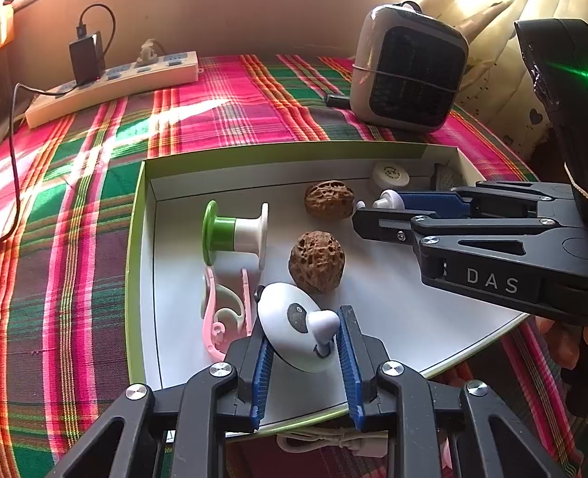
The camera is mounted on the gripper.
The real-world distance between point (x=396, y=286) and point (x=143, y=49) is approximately 16 inches.
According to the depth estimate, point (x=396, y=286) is 6 inches from the camera.
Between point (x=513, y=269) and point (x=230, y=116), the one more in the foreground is point (x=513, y=269).
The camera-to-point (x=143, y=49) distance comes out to 11 inches.
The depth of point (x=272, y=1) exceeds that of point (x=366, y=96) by 5 inches.
